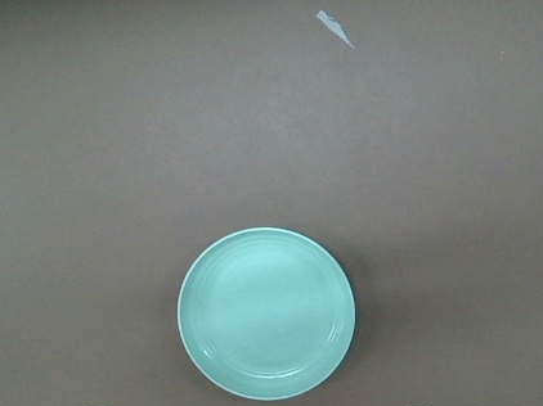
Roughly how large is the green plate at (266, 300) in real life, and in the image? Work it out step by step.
Physical size: about 19.8 cm
Edge pixels: (178, 313), (354, 313)
Apparent size = 354 - 178 = 176 px
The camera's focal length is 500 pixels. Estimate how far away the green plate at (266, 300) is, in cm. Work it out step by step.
Distance = focal length * physical size / apparent size = 500 * 19.8 / 176 = 56.2 cm
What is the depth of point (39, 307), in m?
0.59
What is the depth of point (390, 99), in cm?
54.8
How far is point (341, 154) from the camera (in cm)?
55.7
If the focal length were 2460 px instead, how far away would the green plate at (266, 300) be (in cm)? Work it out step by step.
Distance = focal length * physical size / apparent size = 2460 * 19.8 / 176 = 276.8 cm
